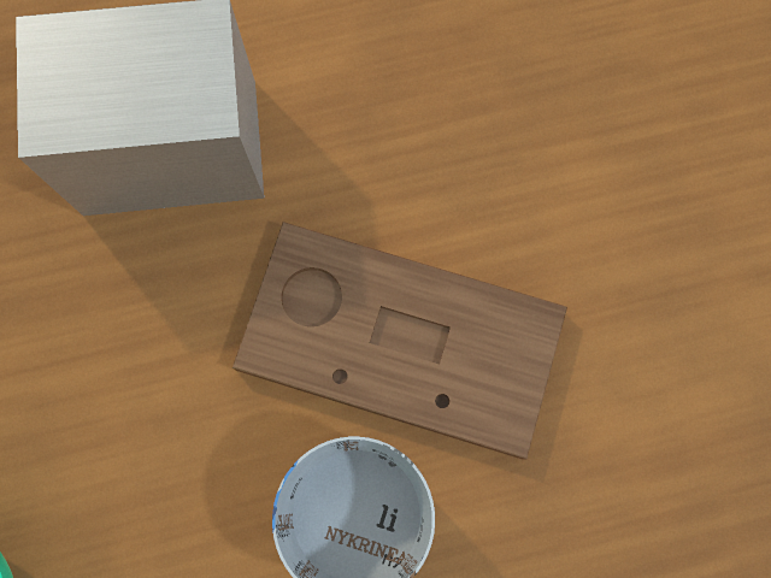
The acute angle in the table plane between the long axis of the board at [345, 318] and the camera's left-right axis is 17°.
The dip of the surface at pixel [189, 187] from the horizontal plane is 90°.
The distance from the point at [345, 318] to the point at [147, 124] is 11 cm.
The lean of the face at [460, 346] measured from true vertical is 90°.
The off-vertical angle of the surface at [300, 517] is 90°.
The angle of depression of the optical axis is 77°.
